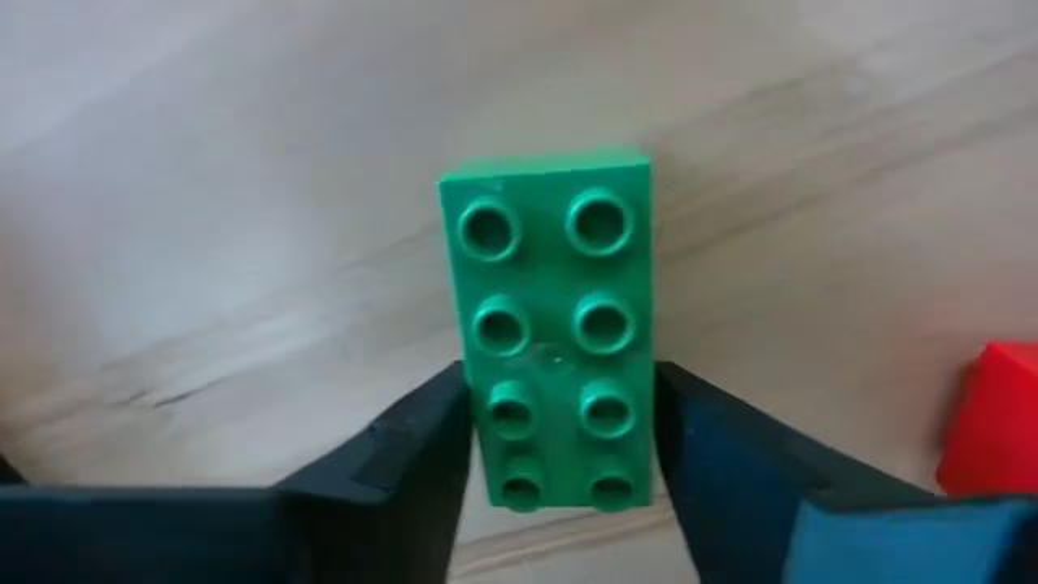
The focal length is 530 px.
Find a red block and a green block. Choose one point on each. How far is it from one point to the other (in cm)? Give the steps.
Red block: at (990, 463), depth ≈ 9.3 cm
Green block: at (545, 216), depth ≈ 7.6 cm
Gap in the image plane ≈ 9.1 cm
Depth gap = 9.3 - 7.6 = 1.7 cm
Distance = sqrt(gap in the image plane^2 + depth gap^2) = sqrt(9.1^2 + 1.7^2) = 9.3 cm
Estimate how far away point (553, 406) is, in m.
0.088
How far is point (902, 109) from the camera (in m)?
0.083
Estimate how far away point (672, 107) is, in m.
0.087
